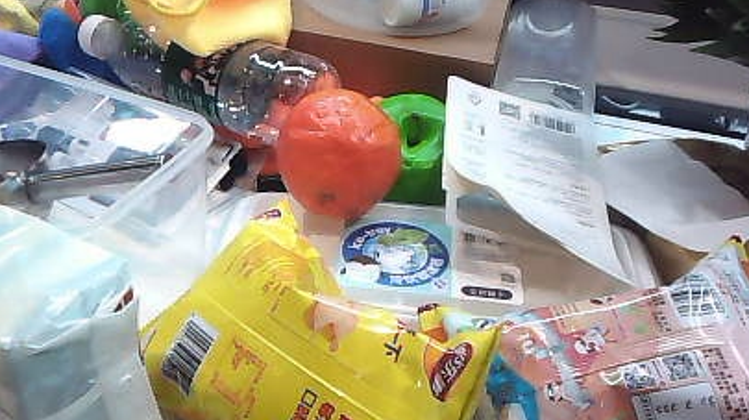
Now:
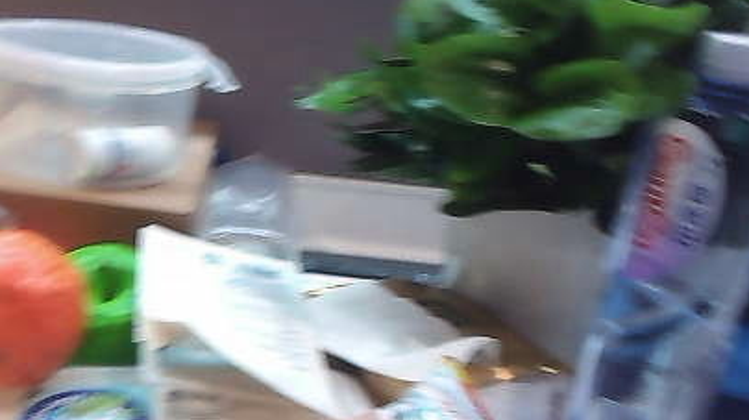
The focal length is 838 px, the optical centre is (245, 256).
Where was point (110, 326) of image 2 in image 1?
[415, 170]
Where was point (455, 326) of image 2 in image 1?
[747, 198]
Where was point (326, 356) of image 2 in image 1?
[609, 210]
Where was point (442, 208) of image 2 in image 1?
out of view
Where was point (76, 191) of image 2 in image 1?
[388, 36]
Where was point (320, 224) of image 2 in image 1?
[615, 59]
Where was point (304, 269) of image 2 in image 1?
[596, 113]
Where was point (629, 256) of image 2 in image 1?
out of view
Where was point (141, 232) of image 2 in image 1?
[449, 85]
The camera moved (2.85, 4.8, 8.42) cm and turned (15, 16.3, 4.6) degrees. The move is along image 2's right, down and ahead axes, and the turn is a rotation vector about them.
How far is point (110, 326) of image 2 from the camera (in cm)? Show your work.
In image 1: (415, 170)
Lens distortion: small
Corrected for the turn = (415, 170) rotated by (-15, -16.3, -4.6) degrees = (175, 388)
Disparity in x = 175 − 110 = 65 px
Pixels from centre = 175 − 245 = -70 px
Depth = (focal length × move right − pixels from centre × move ahead) / disparity = (838 × 2.85 − (-70) × 8.42) / 65 = (2388.3 − (-589.4)) / 65 = 2977.7 / 65 = 45.8 cm
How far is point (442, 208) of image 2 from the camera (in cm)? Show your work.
In image 1: out of view, so can't triangulate
Depth by eye ≈ 42.4 cm
